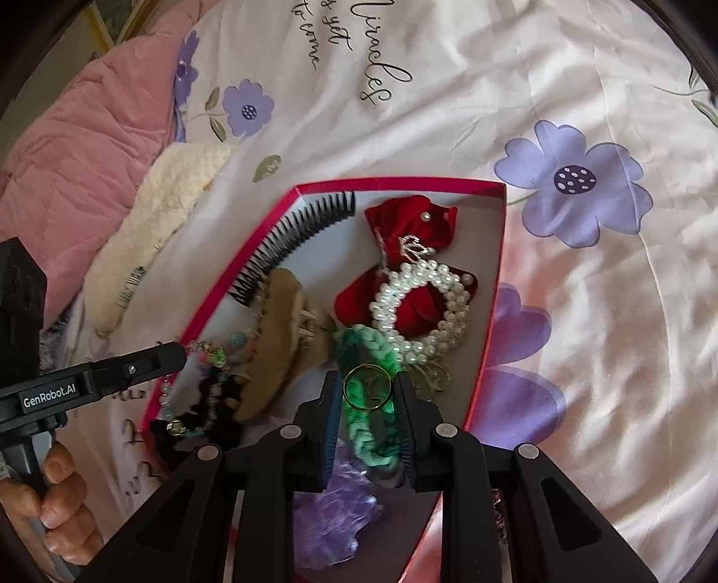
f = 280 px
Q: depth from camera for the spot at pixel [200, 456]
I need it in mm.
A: 62 millimeters.
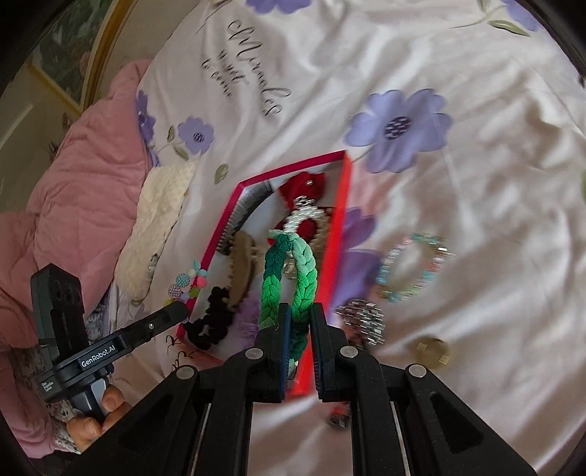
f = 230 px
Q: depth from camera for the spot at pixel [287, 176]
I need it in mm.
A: 338 millimeters.
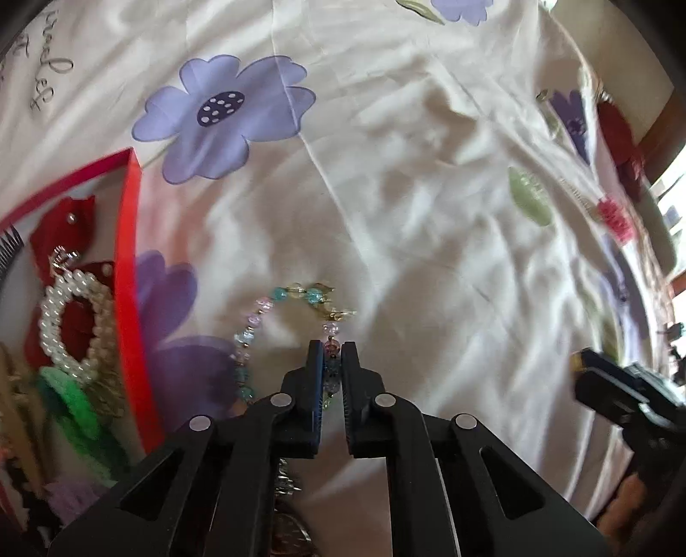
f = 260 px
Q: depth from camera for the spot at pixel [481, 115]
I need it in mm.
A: 241 millimeters.
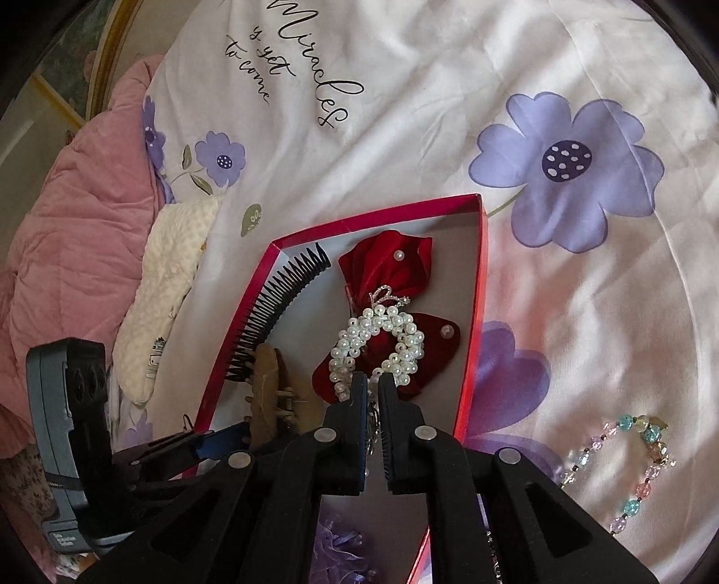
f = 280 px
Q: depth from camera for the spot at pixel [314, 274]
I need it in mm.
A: 238 millimeters.
